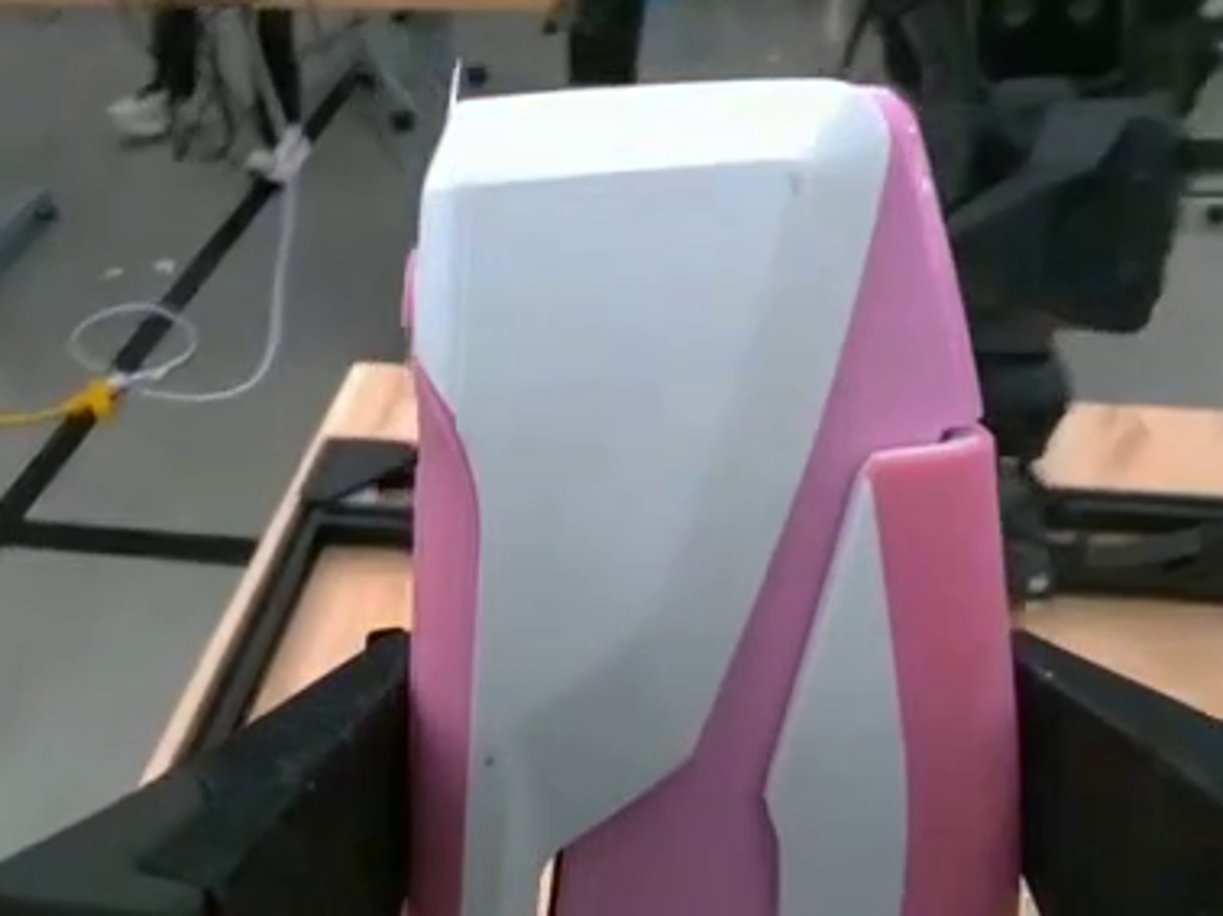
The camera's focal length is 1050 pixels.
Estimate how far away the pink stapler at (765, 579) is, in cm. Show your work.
Actual size ≈ 4.9 cm
Edge pixels: (415, 579), (1001, 579)
Size in the image = 1001 − 415 = 586 px
Depth = focal length × actual size / size in the image = 1050 × 4.9 / 586 = 8.8 cm
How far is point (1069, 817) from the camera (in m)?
0.088
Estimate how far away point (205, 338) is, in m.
2.364
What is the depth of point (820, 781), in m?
0.086
